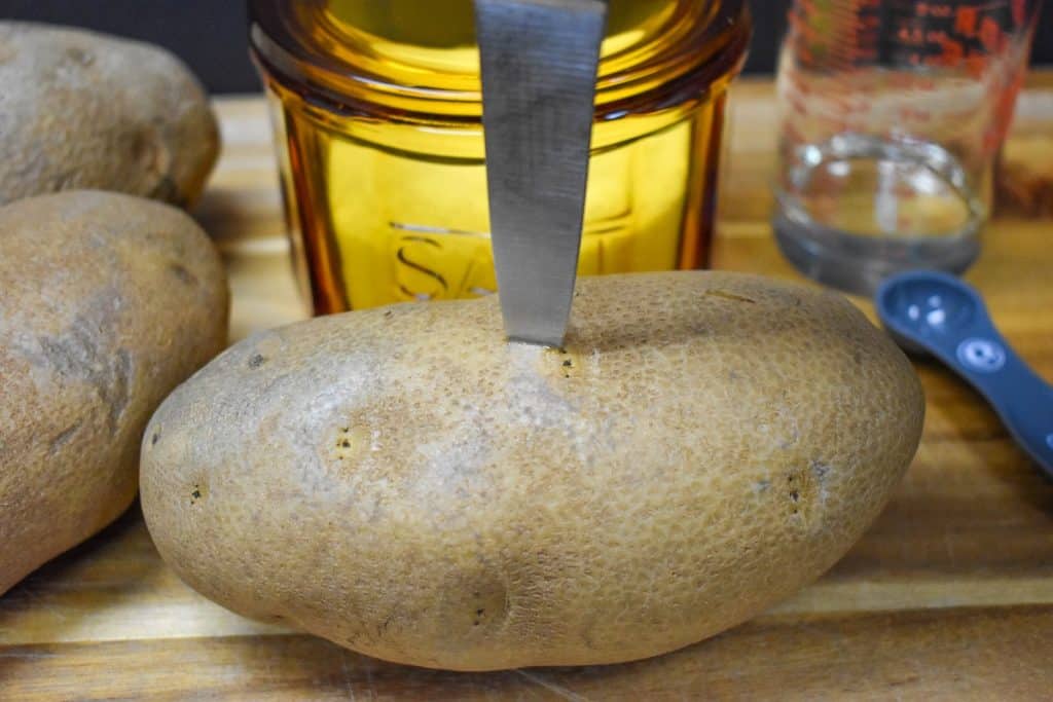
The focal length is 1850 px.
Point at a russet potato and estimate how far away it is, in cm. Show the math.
Position in the image: (536, 472)
Edge pixels: (146, 509), (920, 430)
Apparent span = √((920 − 146)² + (509 − 430)²) = 778 px
True span ≈ 12.6 cm
Distance = focal length × true span ÷ apparent span = 1850 × 12.6 ÷ 778 = 30.0 cm
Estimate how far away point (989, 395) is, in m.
0.37
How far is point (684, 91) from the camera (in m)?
0.35
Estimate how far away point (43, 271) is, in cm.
33.8
